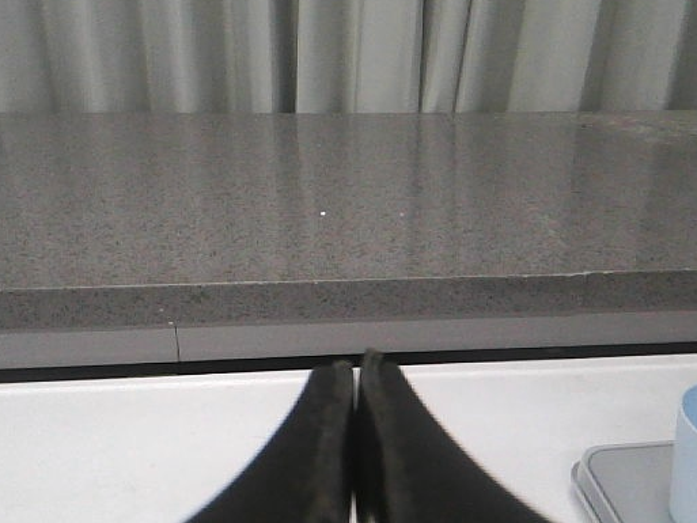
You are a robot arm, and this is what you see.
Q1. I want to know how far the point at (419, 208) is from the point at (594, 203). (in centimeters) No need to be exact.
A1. 20 cm

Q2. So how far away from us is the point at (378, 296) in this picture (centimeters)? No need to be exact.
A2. 60 cm

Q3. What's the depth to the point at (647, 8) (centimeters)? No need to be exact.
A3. 115 cm

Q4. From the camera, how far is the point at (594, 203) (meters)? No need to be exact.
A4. 0.76 m

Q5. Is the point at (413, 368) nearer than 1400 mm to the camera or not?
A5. yes

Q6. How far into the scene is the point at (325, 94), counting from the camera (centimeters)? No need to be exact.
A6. 115 cm

